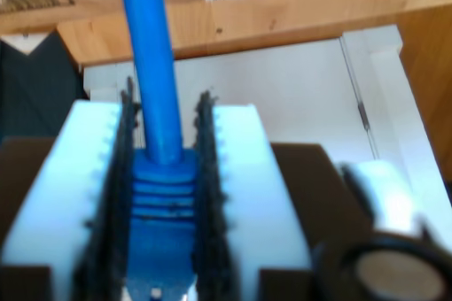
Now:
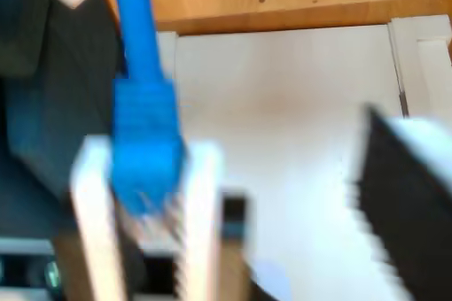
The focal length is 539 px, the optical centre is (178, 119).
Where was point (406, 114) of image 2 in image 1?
[366, 123]
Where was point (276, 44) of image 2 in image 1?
[235, 66]
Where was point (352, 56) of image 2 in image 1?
[308, 72]
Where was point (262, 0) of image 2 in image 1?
[219, 30]
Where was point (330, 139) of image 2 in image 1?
hidden
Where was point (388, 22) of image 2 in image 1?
[340, 36]
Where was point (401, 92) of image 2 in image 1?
[360, 103]
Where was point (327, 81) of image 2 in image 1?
[287, 98]
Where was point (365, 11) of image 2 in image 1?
[317, 27]
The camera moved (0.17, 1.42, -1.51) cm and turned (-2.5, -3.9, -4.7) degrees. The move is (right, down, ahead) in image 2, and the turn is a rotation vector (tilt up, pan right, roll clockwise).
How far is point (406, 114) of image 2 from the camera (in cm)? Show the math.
Same point in image 1: (366, 123)
Lens distortion: small
Corrected for the turn = (366, 123) rotated by (2.5, 3.9, 4.7) degrees = (408, 117)
Shift in y = 117 - 114 = 3 px, too small to triangulate
Depth by eye ~ 181.7 cm
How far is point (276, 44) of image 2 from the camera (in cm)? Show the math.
Same point in image 1: (235, 66)
Lens distortion: small
Corrected for the turn = (235, 66) rotated by (2.5, 3.9, 4.7) degrees = (278, 48)
Shift in y = 48 - 44 = 4 px, too small to triangulate
Depth by eye ~ 202.1 cm
